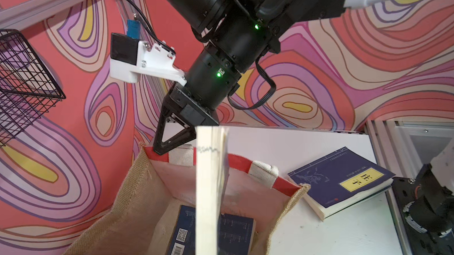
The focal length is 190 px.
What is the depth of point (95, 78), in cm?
53.5
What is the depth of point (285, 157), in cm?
58.4
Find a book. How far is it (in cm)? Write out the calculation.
Location: (344, 178)
Edge pixels: (330, 153), (355, 203)
Span in pixels = √((355 − 330)² + (203 − 153)²) = 56 px
Physical span ≈ 14.0 cm
Depth = focal length × physical span / span in pixels = 190 × 14.0 / 56 = 47.5 cm
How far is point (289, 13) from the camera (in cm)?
18.4
